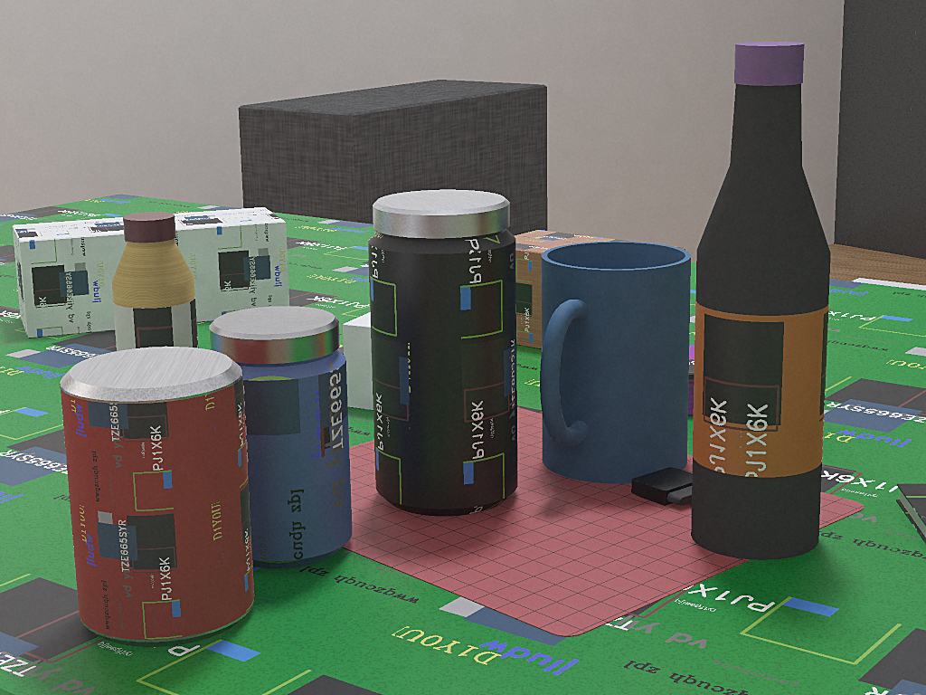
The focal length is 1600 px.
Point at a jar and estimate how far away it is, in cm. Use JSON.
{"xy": [444, 351], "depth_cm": 76.8}
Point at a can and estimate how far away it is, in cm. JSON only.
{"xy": [158, 494], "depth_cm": 63.5}
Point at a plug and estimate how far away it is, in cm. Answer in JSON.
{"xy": [665, 486], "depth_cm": 80.8}
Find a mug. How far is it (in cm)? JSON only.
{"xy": [614, 359], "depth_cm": 82.1}
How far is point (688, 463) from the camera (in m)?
0.867
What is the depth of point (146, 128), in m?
3.208
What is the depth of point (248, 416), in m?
0.710
